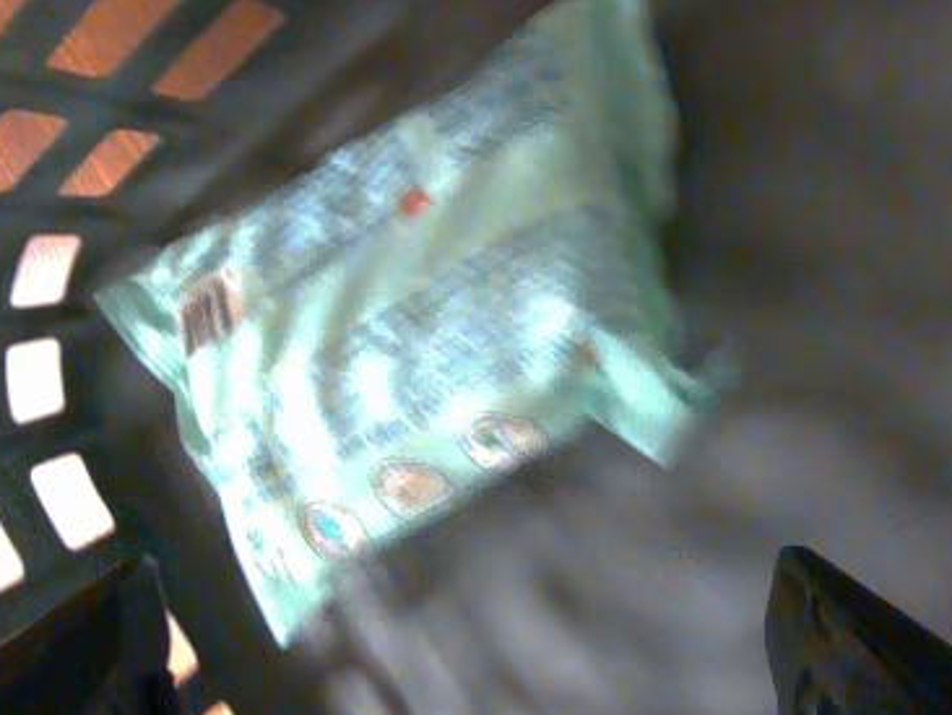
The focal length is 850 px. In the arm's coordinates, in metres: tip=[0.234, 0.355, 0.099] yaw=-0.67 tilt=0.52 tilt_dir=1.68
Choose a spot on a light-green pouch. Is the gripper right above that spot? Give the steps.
Light-green pouch: pixel (399, 326)
Where the gripper would land: (616, 438)
Gap right in the image ≈ -0.025 m
Gap up in the image ≈ 0.026 m
Image right, in the arm's axes = (cos(yaw), sin(yaw)) = (cos(-0.67), sin(-0.67)) = (0.784, -0.621)
Image up, in the arm's axes = (-sin(yaw), cos(yaw)) = (0.621, 0.784)
Move = gap right × image right + gap up × image up = -0.025 × (0.784, -0.621) + 0.026 × (0.621, 0.784) = (-0.003, 0.036) m
Goal = tip + move = (0.234, 0.355) + (-0.003, 0.036) = (0.231, 0.391) m
Length of the move = √((-0.003)² + 0.036²) = 0.036 m
Lined up (within 0.02 m)? 0.036 ≥ 0.02, so no
